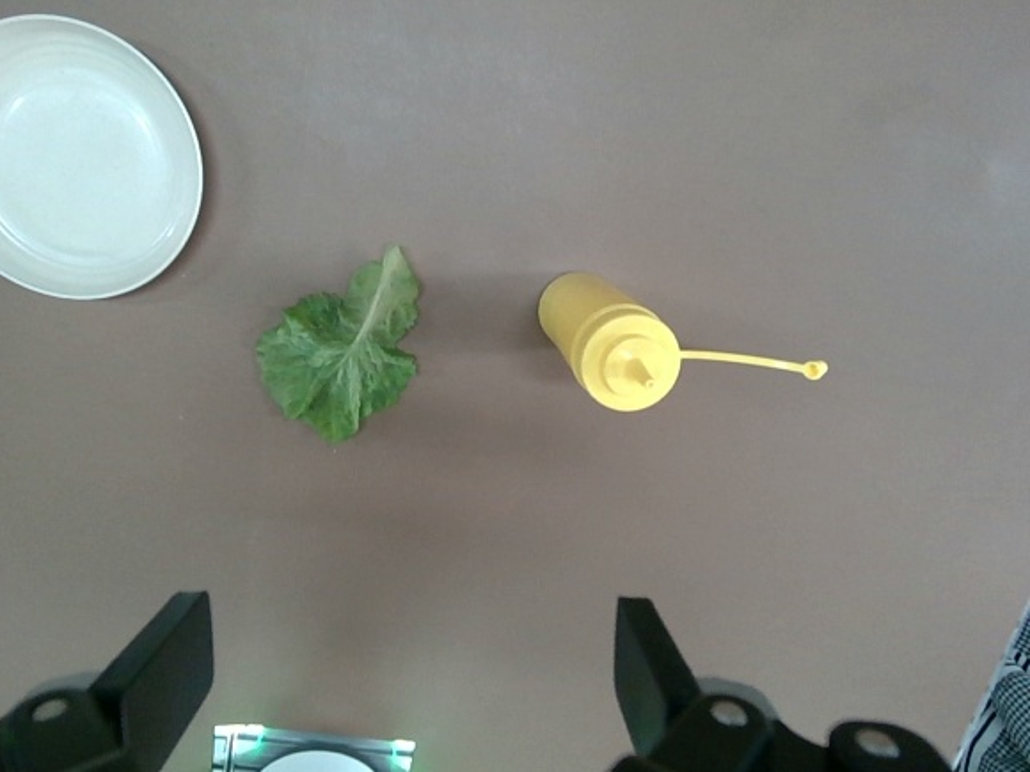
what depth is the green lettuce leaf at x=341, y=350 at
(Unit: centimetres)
~55.4 centimetres

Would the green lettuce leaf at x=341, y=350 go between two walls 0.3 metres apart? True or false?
True

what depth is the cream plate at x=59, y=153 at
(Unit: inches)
~20.2 inches

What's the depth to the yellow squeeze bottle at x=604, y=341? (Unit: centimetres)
~40.9 centimetres

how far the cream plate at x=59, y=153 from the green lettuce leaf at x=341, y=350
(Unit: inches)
~10.1 inches

